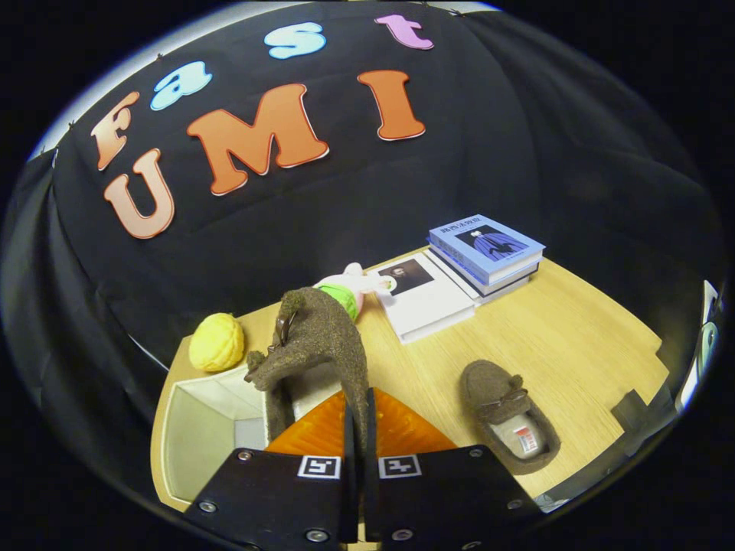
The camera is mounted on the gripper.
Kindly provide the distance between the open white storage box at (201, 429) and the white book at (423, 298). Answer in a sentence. The distance separating the open white storage box at (201, 429) and the white book at (423, 298) is roughly 50.8 cm.
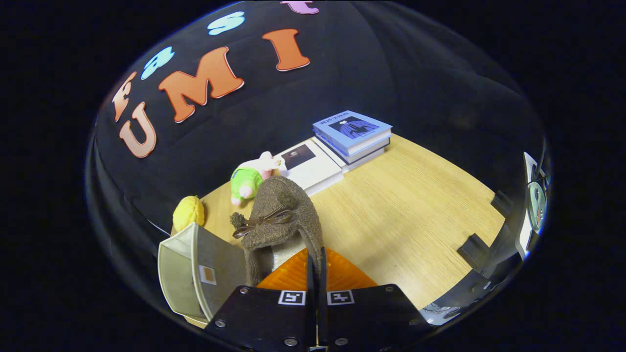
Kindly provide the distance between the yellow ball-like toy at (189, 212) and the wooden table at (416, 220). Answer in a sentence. The distance separating the yellow ball-like toy at (189, 212) and the wooden table at (416, 220) is roughly 69.1 cm.
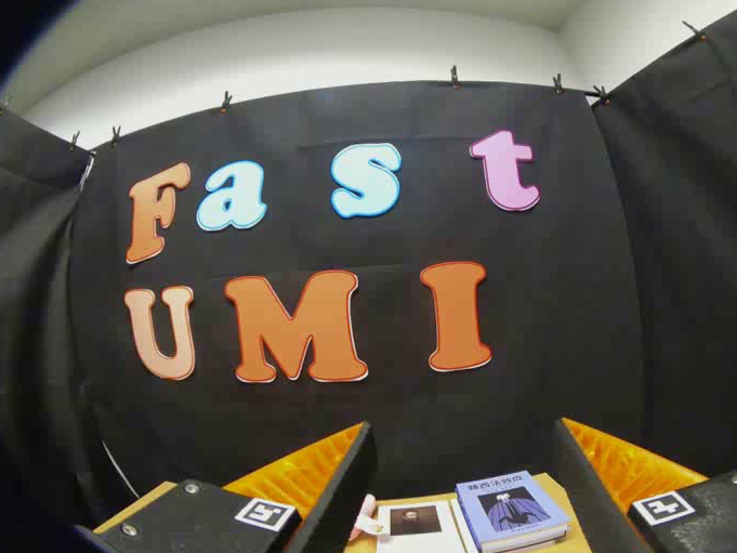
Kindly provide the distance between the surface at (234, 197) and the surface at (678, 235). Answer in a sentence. The distance separating the surface at (234, 197) and the surface at (678, 235) is roughly 125.7 cm.
